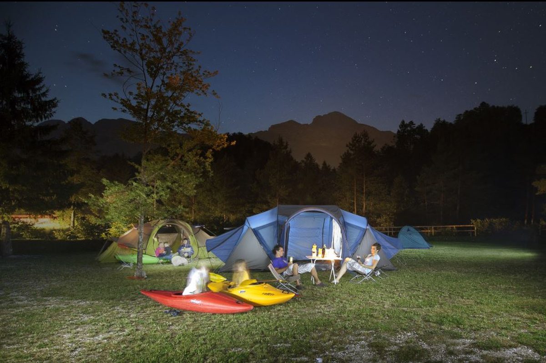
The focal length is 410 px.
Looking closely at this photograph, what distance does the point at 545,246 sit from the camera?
22.0 meters

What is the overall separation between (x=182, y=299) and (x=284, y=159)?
122ft

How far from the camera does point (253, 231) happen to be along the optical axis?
13.2 meters

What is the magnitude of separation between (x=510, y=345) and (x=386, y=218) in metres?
34.8

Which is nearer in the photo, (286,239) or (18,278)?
(18,278)

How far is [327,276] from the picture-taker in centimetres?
1209

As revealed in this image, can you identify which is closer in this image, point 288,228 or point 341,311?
point 341,311

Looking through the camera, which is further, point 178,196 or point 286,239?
point 178,196

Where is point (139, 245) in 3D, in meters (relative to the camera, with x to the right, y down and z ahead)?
(-3.94, 1.88, 12.21)

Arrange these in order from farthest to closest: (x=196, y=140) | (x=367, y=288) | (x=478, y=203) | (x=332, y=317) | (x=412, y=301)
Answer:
(x=478, y=203), (x=196, y=140), (x=367, y=288), (x=412, y=301), (x=332, y=317)

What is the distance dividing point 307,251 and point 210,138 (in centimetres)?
582

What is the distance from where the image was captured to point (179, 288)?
10.0 m

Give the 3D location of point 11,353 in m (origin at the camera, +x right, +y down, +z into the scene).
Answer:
(-3.39, 2.23, 5.37)

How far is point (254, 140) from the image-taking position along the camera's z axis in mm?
69375

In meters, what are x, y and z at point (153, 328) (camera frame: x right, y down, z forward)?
(-1.88, 2.31, 6.52)

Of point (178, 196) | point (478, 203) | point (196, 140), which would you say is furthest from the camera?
point (478, 203)

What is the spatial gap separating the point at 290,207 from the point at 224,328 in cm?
762

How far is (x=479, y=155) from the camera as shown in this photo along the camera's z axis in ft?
154

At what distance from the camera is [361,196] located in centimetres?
4084

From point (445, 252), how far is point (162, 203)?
85.5ft

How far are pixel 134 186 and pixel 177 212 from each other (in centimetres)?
142

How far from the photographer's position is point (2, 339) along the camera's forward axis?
5973mm

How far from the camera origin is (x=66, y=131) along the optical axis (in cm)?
3123
